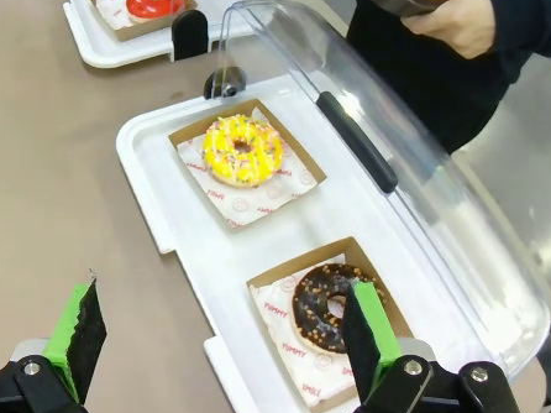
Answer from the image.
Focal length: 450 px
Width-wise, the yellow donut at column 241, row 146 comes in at 92 mm.
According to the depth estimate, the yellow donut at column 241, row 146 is 512 mm from the camera.
